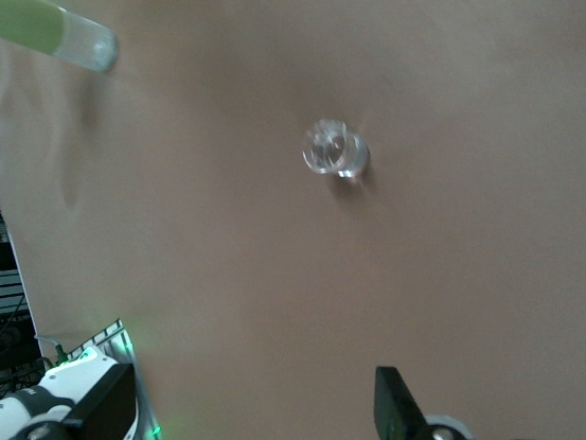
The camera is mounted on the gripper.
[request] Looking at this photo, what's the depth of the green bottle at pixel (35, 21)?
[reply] 0.551 meters
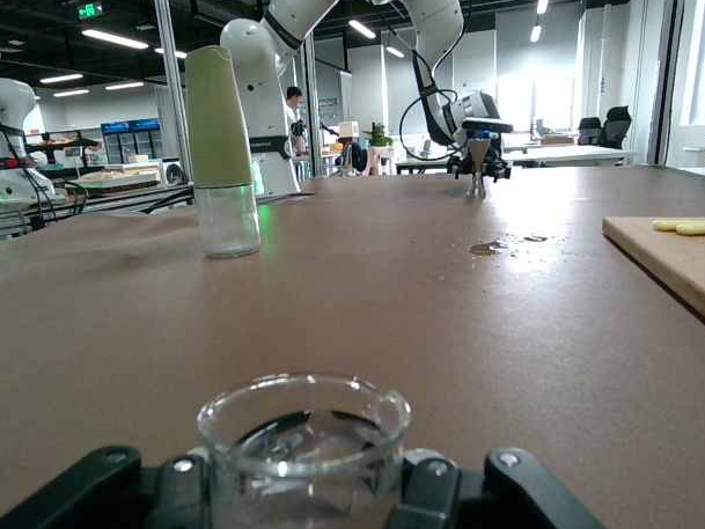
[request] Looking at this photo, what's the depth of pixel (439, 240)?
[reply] 0.560 meters
